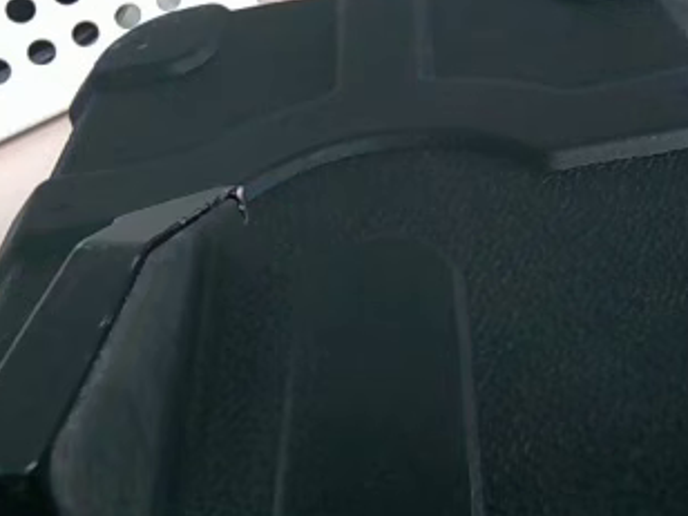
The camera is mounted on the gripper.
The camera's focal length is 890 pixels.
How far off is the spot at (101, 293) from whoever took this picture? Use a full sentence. Seen from the camera, the spot at (101, 293) lies at a depth of 7.6 cm.
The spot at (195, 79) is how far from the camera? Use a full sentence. Along the camera's viewing axis, the spot at (195, 79) is 16.5 cm out.
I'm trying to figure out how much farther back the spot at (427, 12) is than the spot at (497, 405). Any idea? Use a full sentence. The extra depth of the spot at (427, 12) over the spot at (497, 405) is 7.4 cm.
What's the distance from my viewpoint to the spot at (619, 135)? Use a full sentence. The spot at (619, 135) appears at a camera distance of 11.4 cm.
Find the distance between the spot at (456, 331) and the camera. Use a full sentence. The spot at (456, 331) is at a depth of 9.7 cm.
